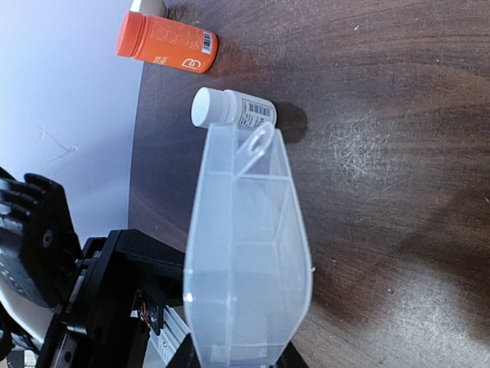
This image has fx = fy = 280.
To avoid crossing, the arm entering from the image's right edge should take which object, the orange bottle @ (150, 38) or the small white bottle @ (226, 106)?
the small white bottle
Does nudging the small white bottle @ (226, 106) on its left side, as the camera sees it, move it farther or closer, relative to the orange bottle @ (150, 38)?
farther
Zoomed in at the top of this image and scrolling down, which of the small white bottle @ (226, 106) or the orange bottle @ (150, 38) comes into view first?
the orange bottle
